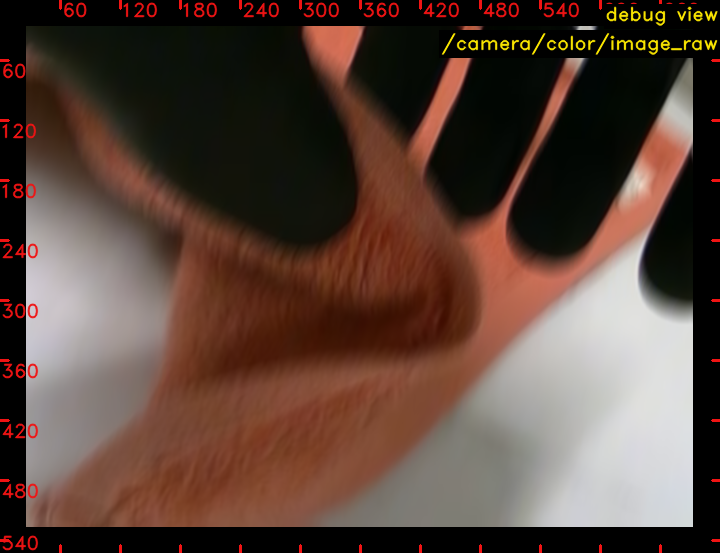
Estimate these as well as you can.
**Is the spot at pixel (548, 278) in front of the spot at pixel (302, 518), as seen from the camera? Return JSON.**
{"result": false}

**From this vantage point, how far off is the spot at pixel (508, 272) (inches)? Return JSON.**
{"result_in": 9.7}

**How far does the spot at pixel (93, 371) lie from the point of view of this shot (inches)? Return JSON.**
{"result_in": 6.2}

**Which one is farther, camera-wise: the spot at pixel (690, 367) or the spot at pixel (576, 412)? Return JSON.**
{"result": "spot at pixel (690, 367)"}

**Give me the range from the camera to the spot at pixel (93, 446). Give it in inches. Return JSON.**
{"result_in": 5.7}

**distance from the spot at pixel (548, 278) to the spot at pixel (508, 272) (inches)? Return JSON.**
{"result_in": 0.7}

